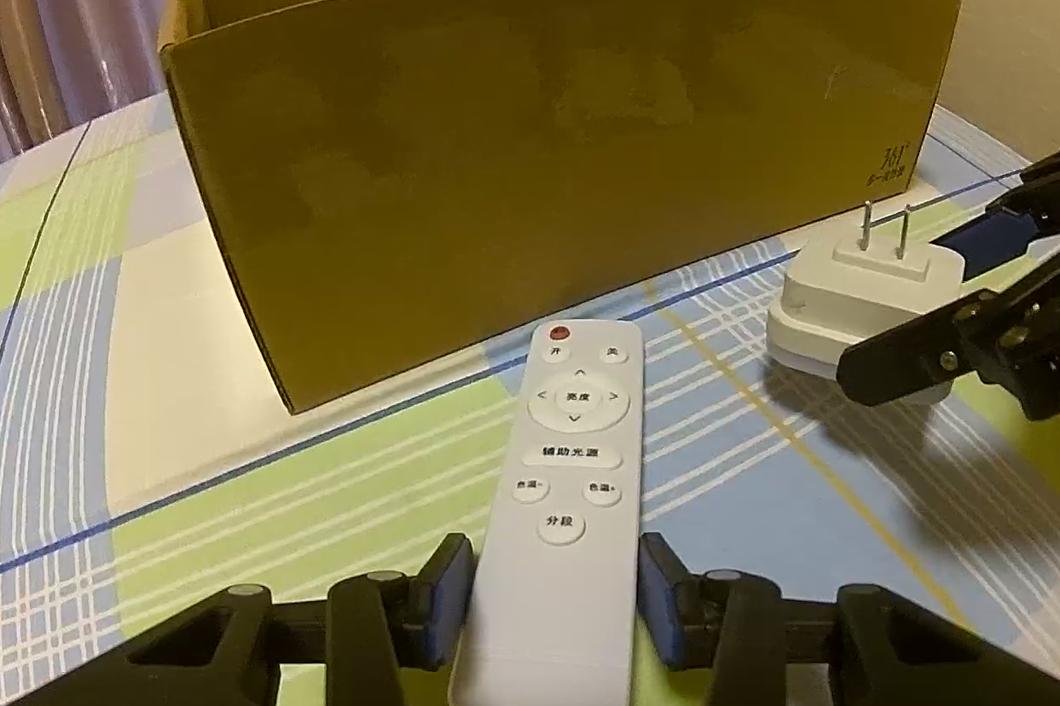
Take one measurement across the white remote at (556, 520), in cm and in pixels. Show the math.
Physical size ≈ 3.7 cm
Edges: (489, 516), (638, 526)
Size in the image = √((638 - 489)² + (526 - 516)²) = 149 px
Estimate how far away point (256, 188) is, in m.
0.14
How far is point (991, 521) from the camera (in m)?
0.17
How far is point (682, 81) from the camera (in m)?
0.19
